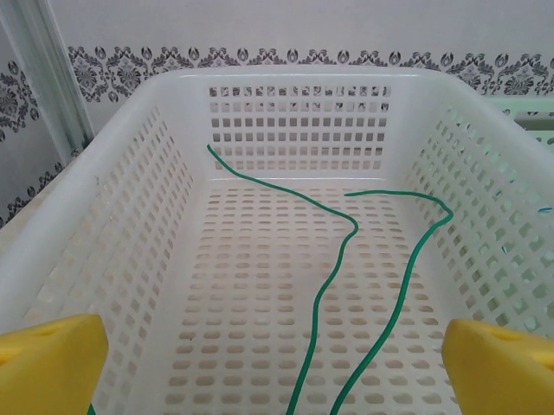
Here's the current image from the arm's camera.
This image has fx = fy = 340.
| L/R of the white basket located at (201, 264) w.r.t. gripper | Left. |
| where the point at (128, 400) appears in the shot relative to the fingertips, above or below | Below. |
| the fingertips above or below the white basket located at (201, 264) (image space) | Below. |
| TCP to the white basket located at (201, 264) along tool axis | 15.2 cm. |
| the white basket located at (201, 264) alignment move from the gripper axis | 5.7 cm left, 8.3 cm down. |
